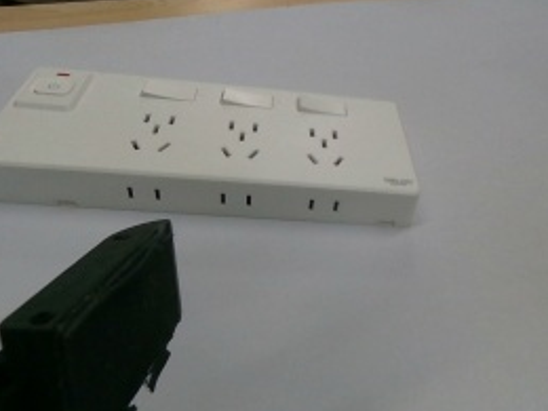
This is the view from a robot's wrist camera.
Input: Please report the distance between the lens and the spot at <407, 201>.
Options: 23 centimeters | 10 centimeters
Output: 23 centimeters
Input: Please report the distance between the lens and the spot at <374, 213>.
Options: 24 centimeters | 34 centimeters
Output: 24 centimeters
Input: Please report the distance between the lens and the spot at <36, 253>.
Options: 46 centimeters | 97 centimeters | 22 centimeters | 10 centimeters
Output: 22 centimeters
Input: Please report the distance between the lens and the spot at <100, 87>.
Options: 46 centimeters | 130 centimeters | 77 centimeters | 27 centimeters
Output: 27 centimeters
